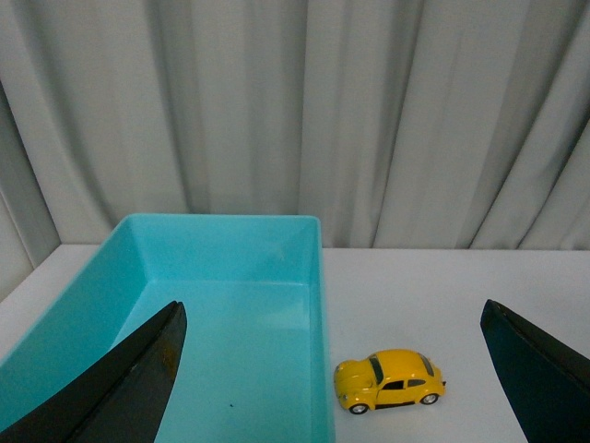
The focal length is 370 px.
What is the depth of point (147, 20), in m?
0.384
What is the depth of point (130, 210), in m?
0.536
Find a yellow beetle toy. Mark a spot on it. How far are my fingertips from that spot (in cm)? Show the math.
Where the fingertips would meet: pixel (326, 304), depth: about 10.2 cm
Yellow beetle toy: pixel (389, 380), depth: about 33.1 cm
Forward = object depth - fingertip depth = 33.1 - 10.2 = 22.9 cm
Right of the fingertips: about 7.7 cm
Down from the fingertips: about 11.7 cm
Total distance = sqrt(forward^2 + right^2 + down^2) = sqrt(22.9^2 + 7.7^2 + 11.7^2) = 26.8 cm
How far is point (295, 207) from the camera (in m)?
0.537
